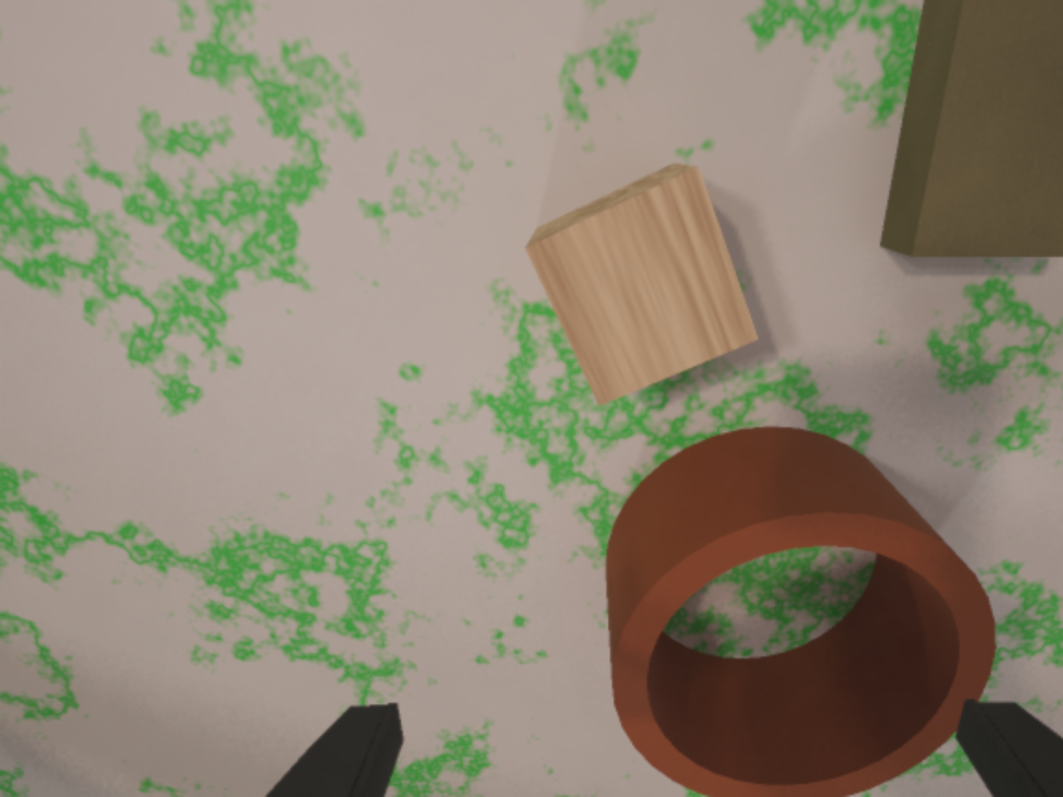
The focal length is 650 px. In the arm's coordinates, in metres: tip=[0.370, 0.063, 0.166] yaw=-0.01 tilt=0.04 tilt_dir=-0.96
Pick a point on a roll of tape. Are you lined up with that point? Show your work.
Roll of tape: pixel (818, 688)
Where the gripper would land: (629, 429)
Error right in the picture ~ 0.057 m
Error up in the picture ~ -0.079 m
Picture right, in the arm's axes = (cos(yaw), sin(yaw)) = (cos(-0.01), sin(-0.01)) = (1.000, -0.010)
Picture up, in the arm's axes = (-sin(yaw), cos(yaw)) = (0.010, 1.000)
Move = error right * picture right + error up * picture up = 0.057 * (1.000, -0.010) + (-0.079) * (0.010, 1.000) = (0.056, -0.080) m
New position = tip + move = (0.370, 0.063) + (0.056, -0.080) = (0.426, -0.017) m
Length of the move = sqrt(0.056**2 + (-0.080)**2) = 0.098 m
Lined up (within 0.02 m)? 0.098 >= 0.02, so no
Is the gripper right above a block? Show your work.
Block: pixel (642, 282)
Where the gripper would land: (629, 429)
Error right in the picture ~ 0.000 m
Error up in the picture ~ 0.048 m
Picture right, in the arm's axes = (cos(yaw), sin(yaw)) = (cos(-0.01), sin(-0.01)) = (1.000, -0.010)
Picture up, in the arm's axes = (-sin(yaw), cos(yaw)) = (0.010, 1.000)
Move = error right * picture right + error up * picture up = 0.000 * (1.000, -0.010) + 0.048 * (0.010, 1.000) = (0.000, 0.048) m
New position = tip + move = (0.370, 0.063) + (0.000, 0.048) = (0.370, 0.111) m
Length of the move = sqrt(0.000**2 + 0.048**2) = 0.048 m
Lined up (within 0.02 m)? 0.048 >= 0.02, so no
